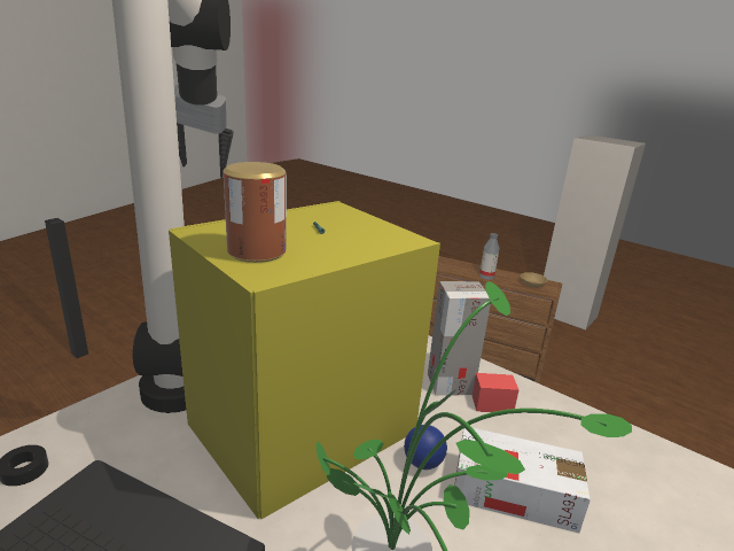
What depth would a depth sensor at the camera report for the box at <468, 342> in meters?
roughly 0.93 m

Which has the larger distance to the camera, the ball at <426, 447> or the can at <255, 211>?
the ball

From the ball at <426, 447>, how far is the surface at <123, 370> in meters?
roughly 2.00 m

What's the camera's distance to the surface at <123, 370> in meters?
roughly 2.35 m

Is the surface at <362, 255> less than 1.2 m out from the lens? Reply YES or NO.
YES

i need the depth for the surface at <279, 296>
Use meters.
roughly 0.58 m

What's the depth of the surface at <505, 300> in this frame in meters?
roughly 0.53 m

